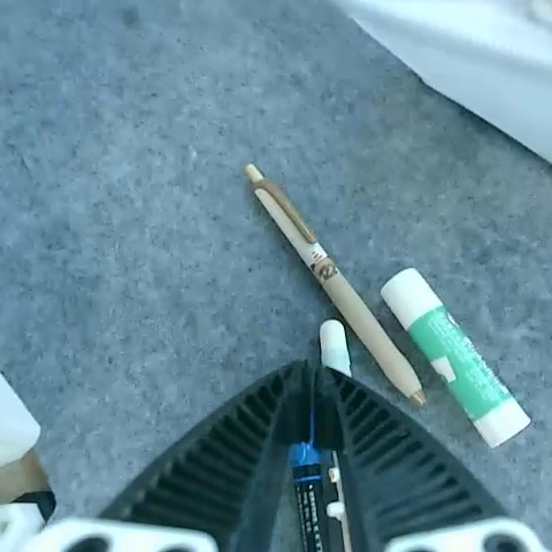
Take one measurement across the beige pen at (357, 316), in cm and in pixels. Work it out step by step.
Real span ≈ 14.2 cm
Edge pixels: (246, 166), (423, 404)
Apparent span = √((423 − 246)² + (404 − 166)²) = 297 px
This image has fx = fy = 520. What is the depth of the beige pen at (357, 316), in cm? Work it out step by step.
Depth = focal length × real span ÷ apparent span = 520 × 14.2 ÷ 297 = 24.9 cm
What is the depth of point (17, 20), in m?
0.299
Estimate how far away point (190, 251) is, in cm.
24.4
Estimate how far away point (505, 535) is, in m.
0.076
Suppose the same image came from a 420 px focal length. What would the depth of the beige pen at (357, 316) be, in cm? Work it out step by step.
Depth = focal length × real span ÷ apparent span = 420 × 14.2 ÷ 297 = 20.1 cm
